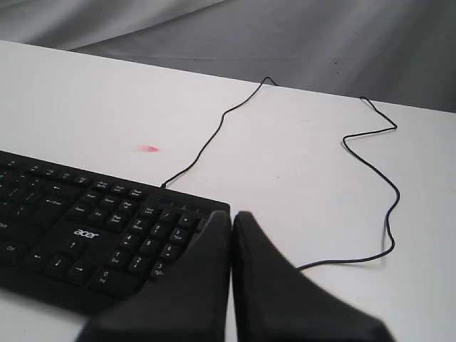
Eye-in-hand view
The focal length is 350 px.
Input: how far left-right is the keyboard at (x=92, y=229) relative to the hand
Roughly is fine.
Output: Left: 12 cm.
Input: How far forward is the keyboard at (x=92, y=229), measured from the fingertips along where the gripper points? Roughly is fine.
Output: Roughly 18 cm.
